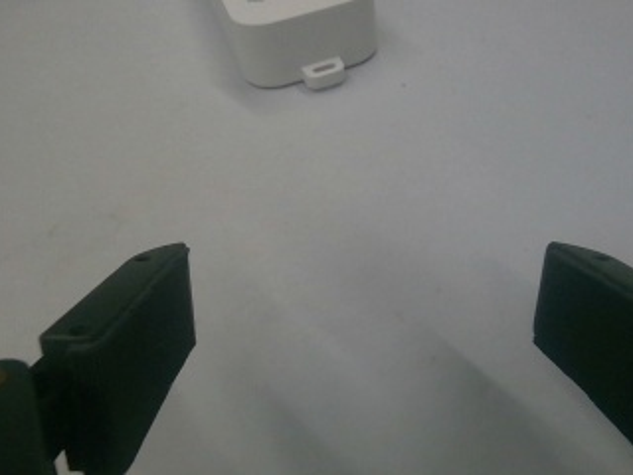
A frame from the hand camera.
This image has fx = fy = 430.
Work out how far the point at [273, 319] is from the camera's viewpoint.
13.1 centimeters
The point at [349, 95] closer than the point at [533, 408]? Yes or no?
No
Tell me the distance between the camera and the point at [364, 60].
21.0 centimeters
How far is the point at [38, 284] from me, looking through this camera?
14.7 centimeters
checking depth order, the point at [32, 86] or the point at [418, 206] nearer the camera?
The point at [418, 206]
Distance, the point at [349, 95] to the point at [533, 408]?
14.3 centimeters
Distance from the point at [364, 60] to the point at [32, 86]?
17.5 centimeters
